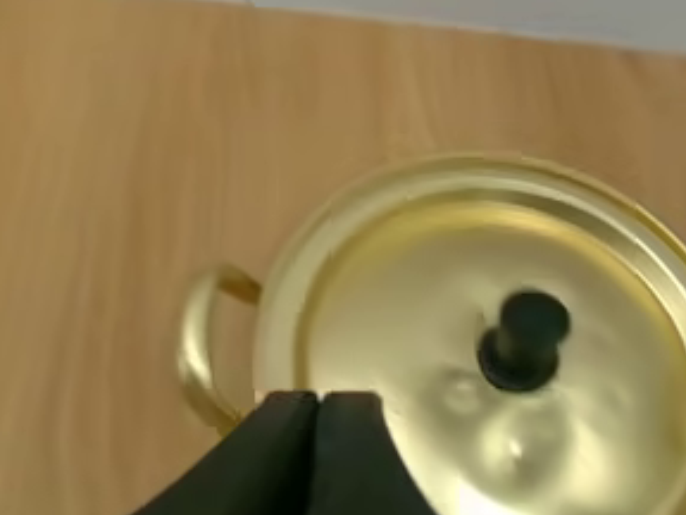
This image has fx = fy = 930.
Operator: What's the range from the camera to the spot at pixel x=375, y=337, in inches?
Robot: 12.0
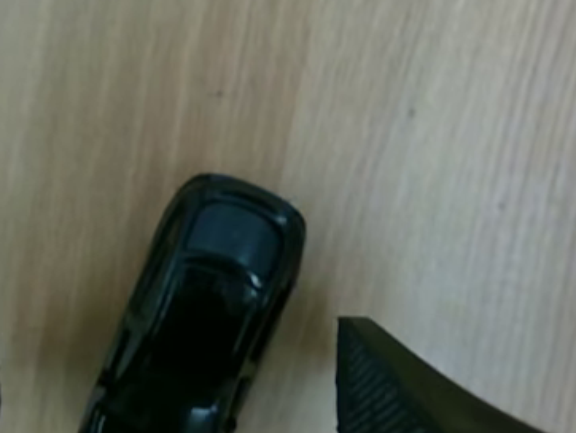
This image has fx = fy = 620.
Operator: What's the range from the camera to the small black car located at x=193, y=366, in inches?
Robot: 4.5
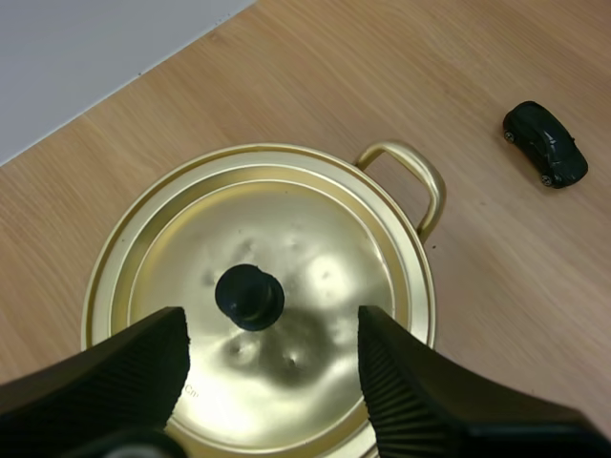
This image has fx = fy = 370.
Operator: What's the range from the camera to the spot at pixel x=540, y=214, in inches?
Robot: 10.3
